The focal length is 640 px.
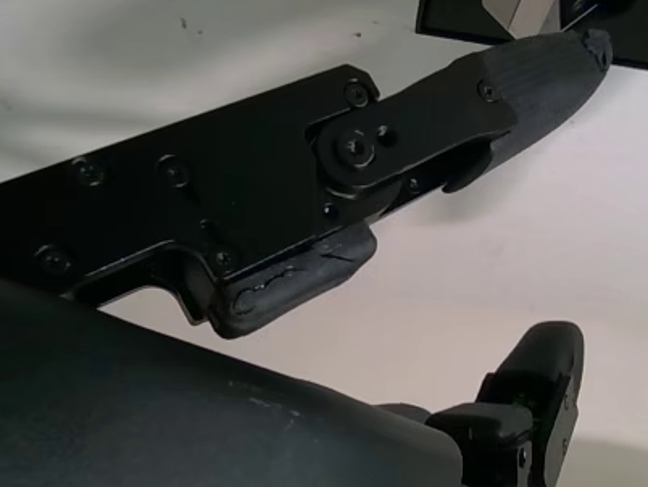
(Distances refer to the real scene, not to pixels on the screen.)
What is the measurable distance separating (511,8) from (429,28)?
39 millimetres

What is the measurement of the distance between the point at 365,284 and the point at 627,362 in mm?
471

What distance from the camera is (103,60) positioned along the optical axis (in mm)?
346

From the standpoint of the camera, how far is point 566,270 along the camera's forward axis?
1.825ft

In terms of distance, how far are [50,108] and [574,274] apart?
0.437 meters

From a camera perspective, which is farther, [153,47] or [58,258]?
[153,47]

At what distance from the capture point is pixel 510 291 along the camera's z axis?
0.647 metres

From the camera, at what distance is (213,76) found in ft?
1.126

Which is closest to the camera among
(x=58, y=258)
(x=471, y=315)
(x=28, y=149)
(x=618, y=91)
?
(x=58, y=258)

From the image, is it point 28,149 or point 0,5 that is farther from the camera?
point 28,149

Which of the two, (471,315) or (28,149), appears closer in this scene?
(28,149)

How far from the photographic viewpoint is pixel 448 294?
68.4 cm

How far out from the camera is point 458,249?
54.7cm

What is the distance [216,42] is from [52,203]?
0.253m

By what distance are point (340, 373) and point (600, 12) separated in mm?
751

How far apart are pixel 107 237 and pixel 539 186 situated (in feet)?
1.208

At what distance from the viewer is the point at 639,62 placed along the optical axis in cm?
21.1

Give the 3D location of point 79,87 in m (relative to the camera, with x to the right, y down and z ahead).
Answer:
(-0.134, -0.086, 0.378)

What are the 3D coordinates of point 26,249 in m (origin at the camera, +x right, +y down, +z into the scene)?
(-0.033, 0.001, 0.077)

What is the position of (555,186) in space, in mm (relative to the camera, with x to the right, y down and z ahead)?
(151, -38, 402)

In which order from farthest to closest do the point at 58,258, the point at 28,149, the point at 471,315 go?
the point at 471,315 → the point at 28,149 → the point at 58,258

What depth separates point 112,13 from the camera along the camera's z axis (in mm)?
307

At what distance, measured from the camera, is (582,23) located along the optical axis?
0.198 metres
